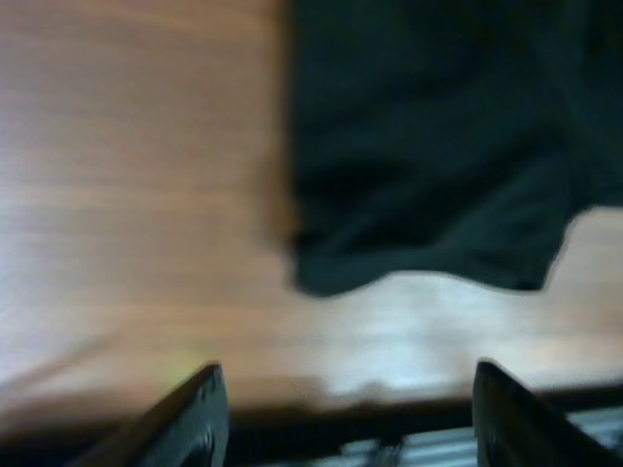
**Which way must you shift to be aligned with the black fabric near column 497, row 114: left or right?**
Right

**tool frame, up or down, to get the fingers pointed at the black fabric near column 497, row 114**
Up

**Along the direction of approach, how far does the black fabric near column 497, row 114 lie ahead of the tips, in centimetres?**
12.4 centimetres

